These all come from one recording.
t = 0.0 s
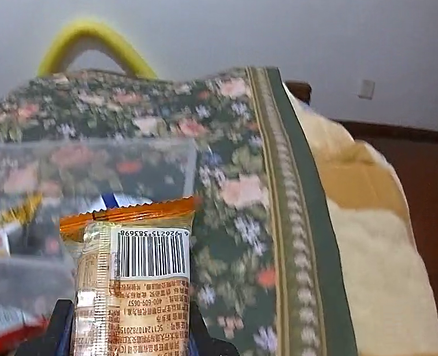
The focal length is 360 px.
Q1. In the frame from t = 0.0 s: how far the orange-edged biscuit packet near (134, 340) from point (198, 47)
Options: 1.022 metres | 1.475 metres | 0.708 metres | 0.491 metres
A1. 1.475 metres

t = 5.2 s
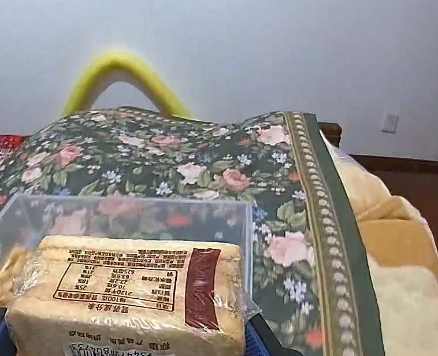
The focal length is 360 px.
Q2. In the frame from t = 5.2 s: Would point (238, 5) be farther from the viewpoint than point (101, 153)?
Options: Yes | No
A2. Yes

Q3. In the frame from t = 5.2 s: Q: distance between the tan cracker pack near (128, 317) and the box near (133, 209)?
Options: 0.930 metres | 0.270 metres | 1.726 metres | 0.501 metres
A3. 0.270 metres

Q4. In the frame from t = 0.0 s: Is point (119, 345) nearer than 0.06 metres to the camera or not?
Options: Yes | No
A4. No

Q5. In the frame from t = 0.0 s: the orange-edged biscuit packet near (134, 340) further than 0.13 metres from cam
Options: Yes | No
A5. No

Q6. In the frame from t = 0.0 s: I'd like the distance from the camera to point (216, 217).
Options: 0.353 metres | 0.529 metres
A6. 0.353 metres

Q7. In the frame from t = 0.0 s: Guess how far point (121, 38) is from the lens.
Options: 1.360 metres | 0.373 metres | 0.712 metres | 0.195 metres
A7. 1.360 metres

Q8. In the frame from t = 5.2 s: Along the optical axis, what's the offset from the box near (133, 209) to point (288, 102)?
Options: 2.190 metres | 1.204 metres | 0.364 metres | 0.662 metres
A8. 1.204 metres

